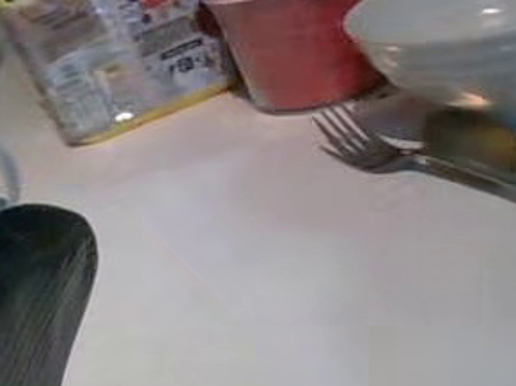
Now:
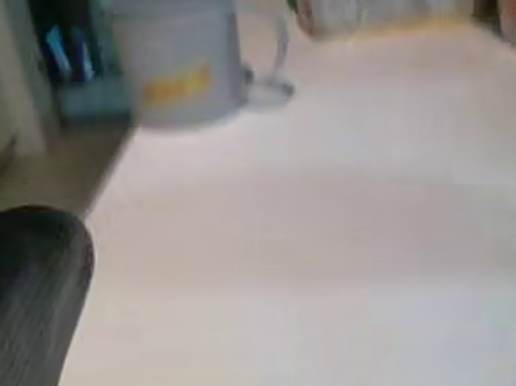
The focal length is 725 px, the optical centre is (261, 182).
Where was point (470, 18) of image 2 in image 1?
[224, 91]
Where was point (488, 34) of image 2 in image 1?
[241, 104]
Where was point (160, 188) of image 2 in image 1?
out of view
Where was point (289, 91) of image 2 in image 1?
hidden
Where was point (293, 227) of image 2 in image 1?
out of view
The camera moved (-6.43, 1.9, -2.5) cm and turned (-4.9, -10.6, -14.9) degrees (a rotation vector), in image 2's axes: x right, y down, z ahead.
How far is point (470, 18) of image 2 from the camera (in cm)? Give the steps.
Same point in image 1: (224, 91)
Lens distortion: small
Corrected for the turn = (224, 91) rotated by (4.9, 10.6, 14.9) degrees = (391, 37)
Disparity in x = 391 − 470 = -79 px
Pixels from centre = 391 − 261 = 130 px
Depth = (focal length × move right − pixels from centre × move ahead) ÷ disparity = (725 × (-6.43) − 130 × (-2.5)) ÷ (-79) = (-4661.75 − (-325)) ÷ (-79) = -4336.75 ÷ (-79) = 54.9 cm
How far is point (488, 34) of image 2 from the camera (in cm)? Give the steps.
Same point in image 1: (241, 104)
Lens distortion: small
Corrected for the turn = (241, 104) rotated by (4.9, 10.6, 14.9) degrees = (405, 55)
Disparity in x = 405 − 488 = -83 px
Pixels from centre = 405 − 261 = 144 px
Depth = (focal length × move right − pixels from centre × move ahead) ÷ disparity = (725 × (-6.43) − 144 × (-2.5)) ÷ (-83) = (-4661.75 − (-360)) ÷ (-83) = -4301.75 ÷ (-83) = 51.8 cm
